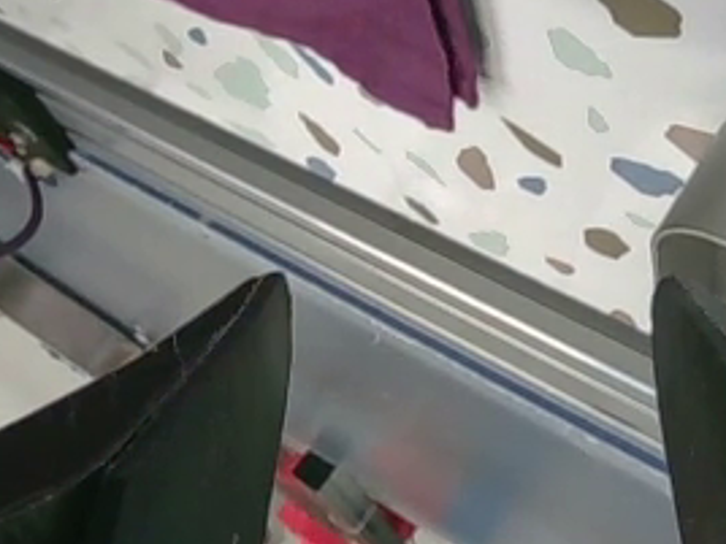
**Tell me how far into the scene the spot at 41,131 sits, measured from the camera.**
Approximately 0.52 meters.

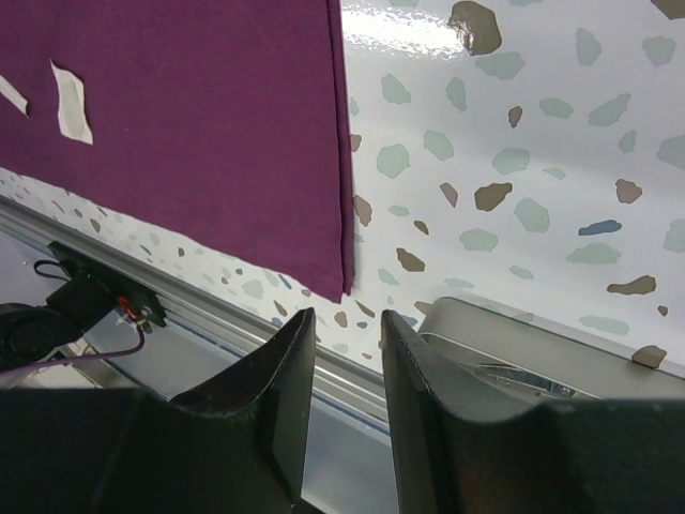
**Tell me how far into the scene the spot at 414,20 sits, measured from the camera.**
Approximately 0.16 meters.

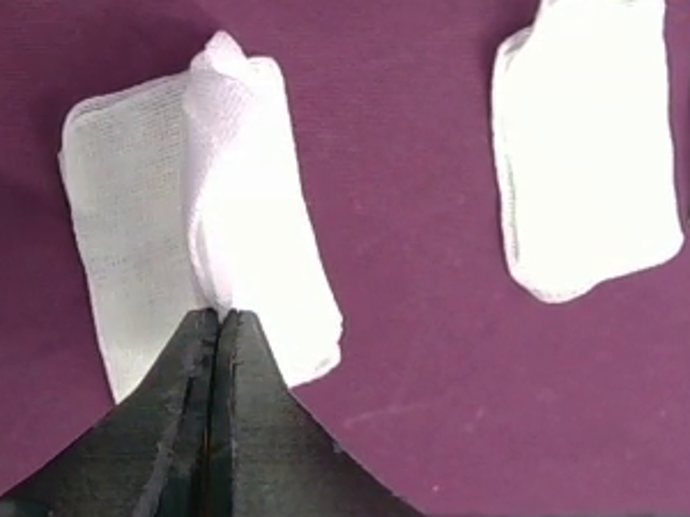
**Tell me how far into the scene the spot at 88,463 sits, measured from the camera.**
Approximately 0.09 meters.

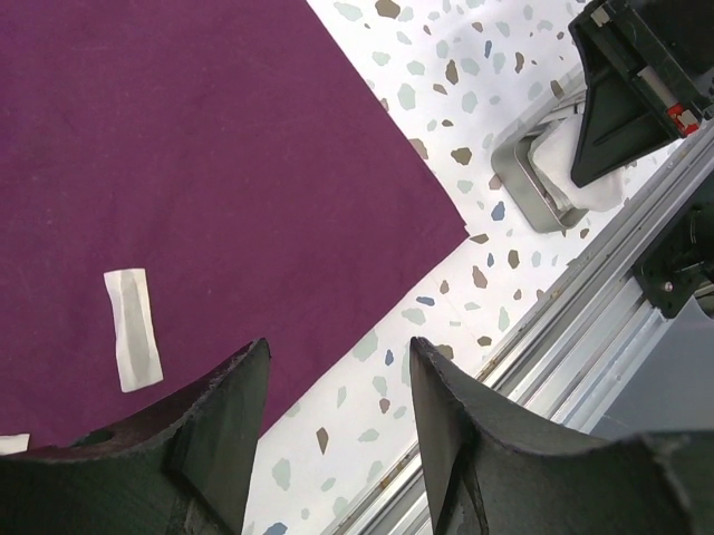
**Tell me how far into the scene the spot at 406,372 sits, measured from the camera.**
Approximately 0.33 meters.

